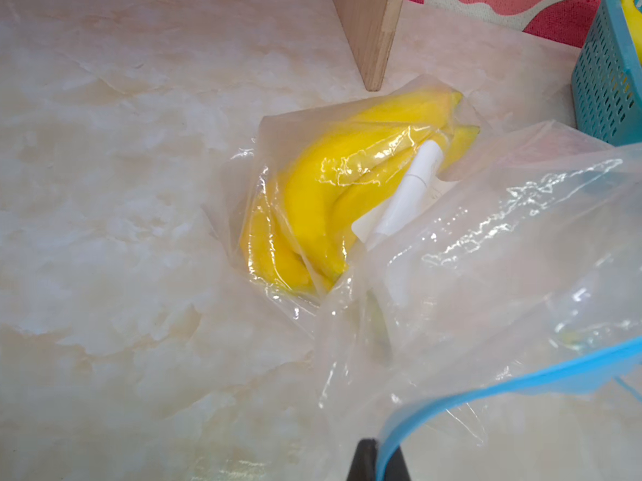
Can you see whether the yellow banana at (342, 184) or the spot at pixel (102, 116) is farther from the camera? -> spot at pixel (102, 116)
